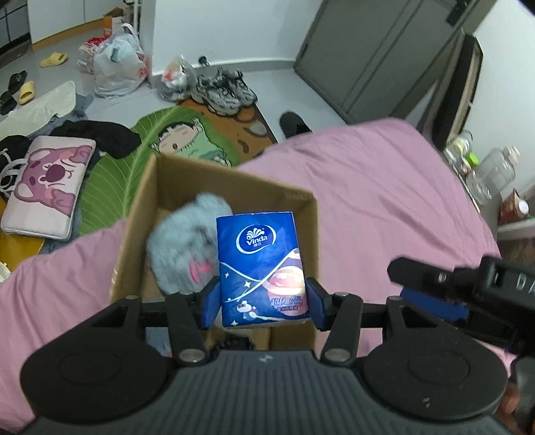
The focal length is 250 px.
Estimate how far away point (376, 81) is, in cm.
98.4
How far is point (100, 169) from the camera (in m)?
0.701
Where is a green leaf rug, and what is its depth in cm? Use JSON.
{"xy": [106, 197], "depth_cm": 67.3}
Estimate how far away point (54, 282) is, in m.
0.184
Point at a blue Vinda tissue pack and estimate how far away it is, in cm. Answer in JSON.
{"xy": [260, 269], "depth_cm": 13.7}
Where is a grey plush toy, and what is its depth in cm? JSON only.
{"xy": [183, 243], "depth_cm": 19.0}
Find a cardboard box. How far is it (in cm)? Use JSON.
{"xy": [171, 180], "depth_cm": 21.4}
